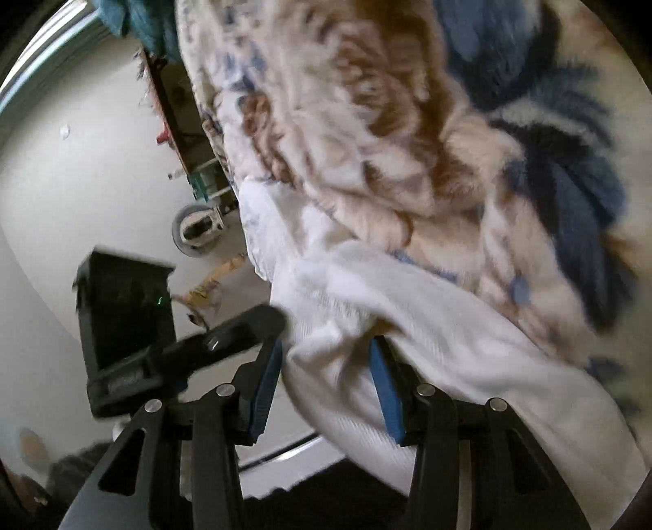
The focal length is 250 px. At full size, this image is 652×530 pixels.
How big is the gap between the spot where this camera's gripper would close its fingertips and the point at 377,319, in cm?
3.5

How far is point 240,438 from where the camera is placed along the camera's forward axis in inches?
2.48

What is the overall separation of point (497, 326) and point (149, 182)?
216.1 centimetres

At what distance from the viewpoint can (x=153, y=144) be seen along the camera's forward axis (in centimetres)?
140.9

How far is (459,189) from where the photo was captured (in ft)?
0.238

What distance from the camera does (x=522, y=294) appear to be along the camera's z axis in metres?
0.063

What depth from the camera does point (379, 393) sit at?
0.296 feet

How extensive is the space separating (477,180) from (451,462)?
80mm

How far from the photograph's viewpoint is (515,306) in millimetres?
68

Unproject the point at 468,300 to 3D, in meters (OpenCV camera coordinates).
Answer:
(0.056, 0.010, 0.085)

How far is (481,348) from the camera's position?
76 millimetres

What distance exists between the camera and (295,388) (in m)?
0.120

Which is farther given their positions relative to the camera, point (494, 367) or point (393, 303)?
point (393, 303)

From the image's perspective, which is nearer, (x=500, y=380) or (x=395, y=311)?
(x=500, y=380)

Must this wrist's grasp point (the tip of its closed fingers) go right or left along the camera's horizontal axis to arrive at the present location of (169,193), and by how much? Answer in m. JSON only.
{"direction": "left", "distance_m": 1.210}

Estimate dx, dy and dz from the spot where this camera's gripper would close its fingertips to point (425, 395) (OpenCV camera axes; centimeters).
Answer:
(3.2, 0.2, -6.0)

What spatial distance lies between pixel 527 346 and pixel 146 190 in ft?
7.169

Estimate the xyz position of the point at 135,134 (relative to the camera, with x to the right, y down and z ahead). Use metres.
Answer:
(-1.443, -1.073, 1.297)

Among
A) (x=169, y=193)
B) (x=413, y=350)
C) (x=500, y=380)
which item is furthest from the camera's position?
(x=169, y=193)

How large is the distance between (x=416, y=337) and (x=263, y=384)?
0.061 m

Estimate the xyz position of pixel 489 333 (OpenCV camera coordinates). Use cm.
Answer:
(6.1, 2.2, 7.6)

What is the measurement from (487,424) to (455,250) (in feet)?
0.210

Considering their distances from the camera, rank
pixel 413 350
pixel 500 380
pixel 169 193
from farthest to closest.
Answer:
1. pixel 169 193
2. pixel 413 350
3. pixel 500 380

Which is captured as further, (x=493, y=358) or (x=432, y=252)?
(x=432, y=252)

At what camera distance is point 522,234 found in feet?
0.183

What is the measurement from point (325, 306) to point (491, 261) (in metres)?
0.079
